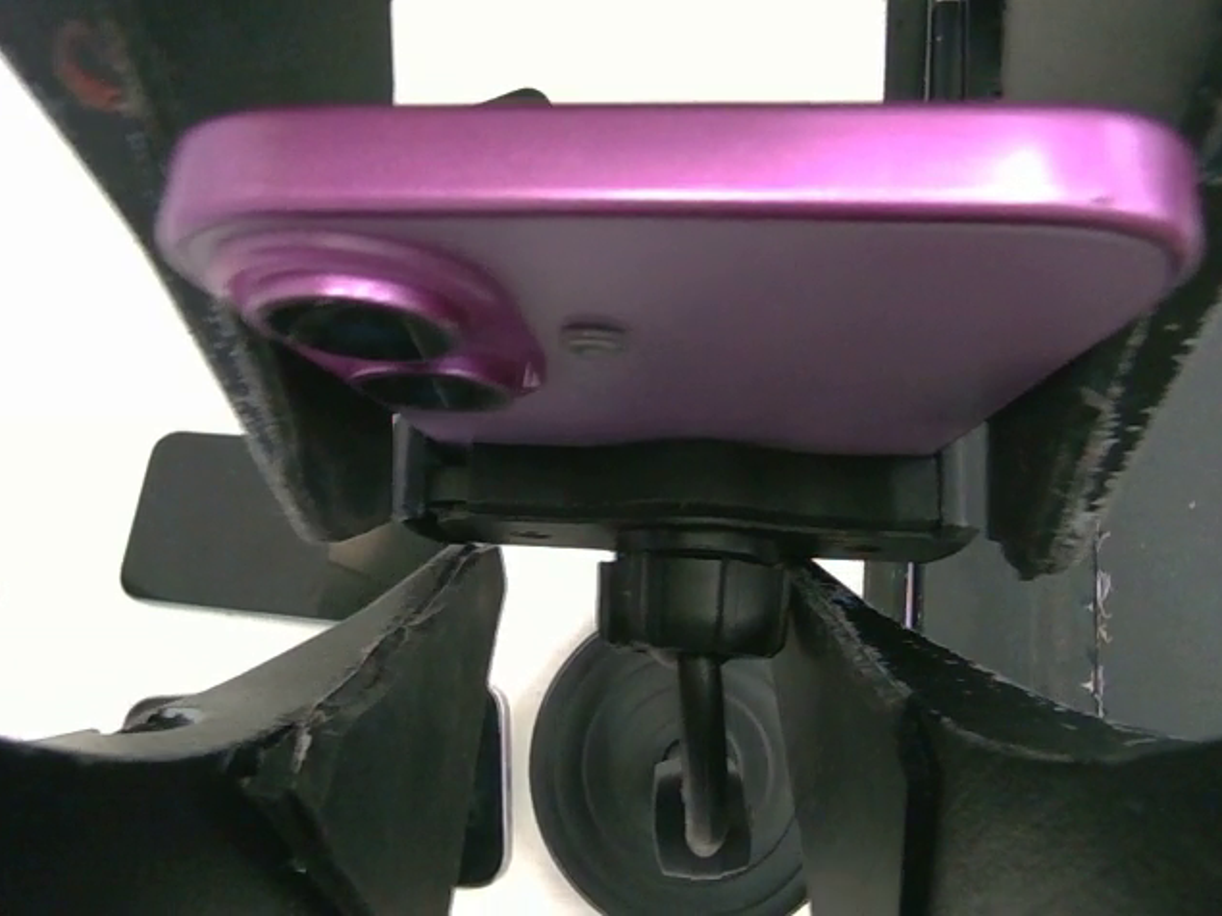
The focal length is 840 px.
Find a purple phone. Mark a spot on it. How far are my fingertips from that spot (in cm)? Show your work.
Where the fingertips would meet: at (628, 567), depth ~ 14.9 cm
Purple phone: at (780, 276), depth ~ 5.7 cm
Ahead = object depth - fingertip depth = 5.7 - 14.9 = -9.2 cm
Right of the fingertips ~ 1.1 cm
Down from the fingertips ~ -3.1 cm
Straight-line distance = sqrt(ahead**2 + right**2 + down**2) = sqrt((-9.2)**2 + 1.1**2 + (-3.1)**2) = 9.8 cm
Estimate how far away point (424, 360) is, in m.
0.072
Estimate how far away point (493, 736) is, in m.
0.301
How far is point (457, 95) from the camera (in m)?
0.377
